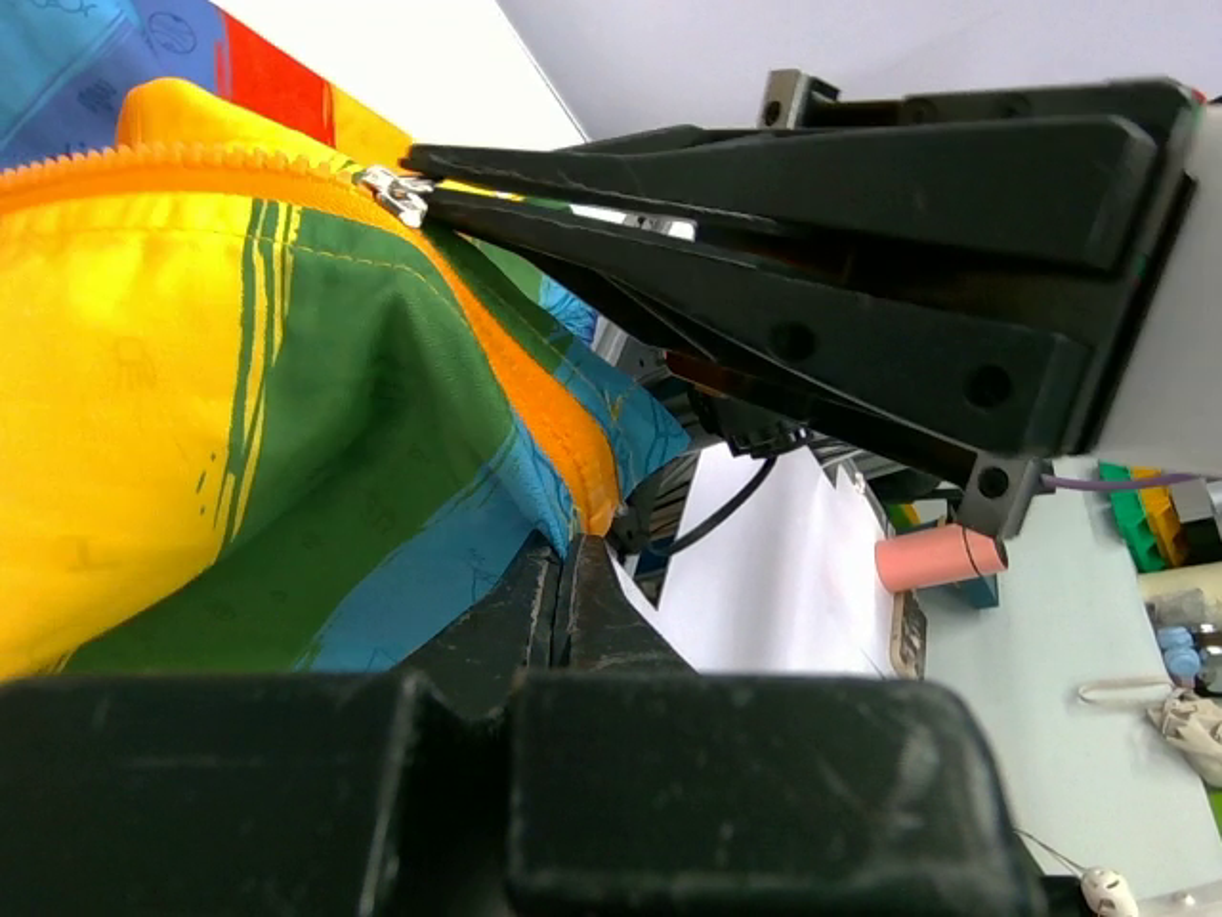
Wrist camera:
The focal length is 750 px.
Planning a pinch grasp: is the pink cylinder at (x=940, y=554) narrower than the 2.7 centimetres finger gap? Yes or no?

no

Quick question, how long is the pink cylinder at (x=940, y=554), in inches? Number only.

5.3

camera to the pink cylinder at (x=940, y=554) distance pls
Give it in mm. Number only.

849

